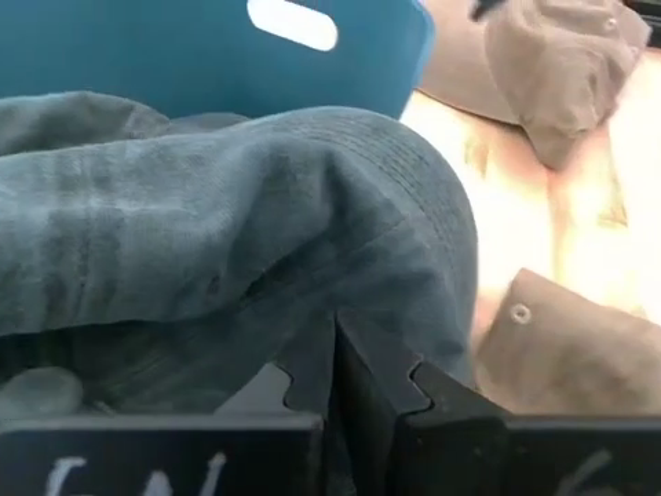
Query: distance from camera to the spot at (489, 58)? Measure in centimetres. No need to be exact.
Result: Roughly 35 centimetres.
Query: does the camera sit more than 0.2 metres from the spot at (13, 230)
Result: no
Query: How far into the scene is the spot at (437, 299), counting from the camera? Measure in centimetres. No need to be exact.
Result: Its depth is about 11 centimetres.
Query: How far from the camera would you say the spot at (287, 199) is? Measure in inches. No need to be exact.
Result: I'd estimate 4 inches.
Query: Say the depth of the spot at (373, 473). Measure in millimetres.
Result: 74 millimetres.
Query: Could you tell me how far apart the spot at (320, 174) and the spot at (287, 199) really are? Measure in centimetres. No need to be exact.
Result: They're about 1 centimetre apart.
